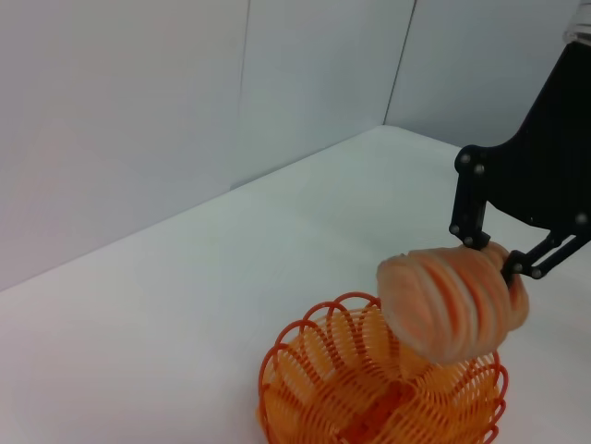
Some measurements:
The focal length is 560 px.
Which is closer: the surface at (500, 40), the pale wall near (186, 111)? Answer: the pale wall near (186, 111)
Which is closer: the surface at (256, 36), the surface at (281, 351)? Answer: the surface at (281, 351)
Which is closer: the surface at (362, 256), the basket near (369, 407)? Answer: the basket near (369, 407)
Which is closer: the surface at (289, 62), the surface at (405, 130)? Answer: the surface at (289, 62)
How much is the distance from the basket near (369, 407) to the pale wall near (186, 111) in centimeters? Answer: 30.0 cm
